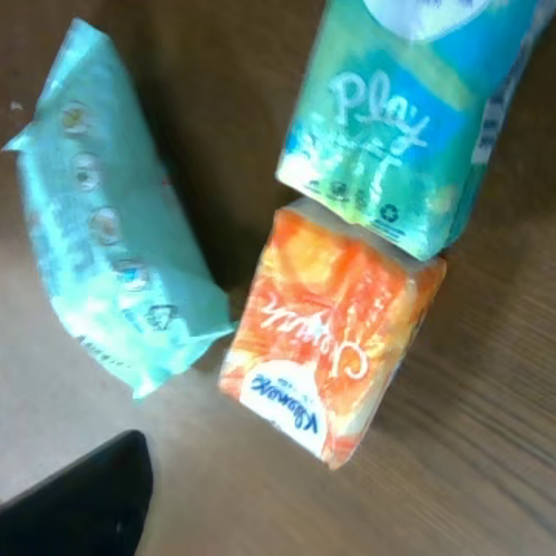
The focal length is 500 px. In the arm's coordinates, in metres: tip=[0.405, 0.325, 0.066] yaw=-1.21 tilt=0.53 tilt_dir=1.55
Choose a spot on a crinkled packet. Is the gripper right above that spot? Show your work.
Crinkled packet: at (138, 300)
Where the gripper would land: (467, 340)
Error right in the image ≈ -0.104 m
Error up in the image ≈ 0.007 m
Image right, in the arm's axes = (cos(yaw), sin(yaw)) = (cos(-1.21), sin(-1.21)) = (0.353, -0.936)
Image up, in the arm's axes = (-sin(yaw), cos(yaw)) = (0.936, 0.353)
Move = error right × image right + error up × image up = -0.104 × (0.353, -0.936) + 0.007 × (0.936, 0.353) = (-0.030, 0.100) m
Goal = tip + move = (0.405, 0.325) + (-0.030, 0.100) = (0.375, 0.425) m
Length of the move = √((-0.030)² + 0.100²) = 0.104 m
Lined up (within 0.02 m)? 0.104 ≥ 0.02, so no
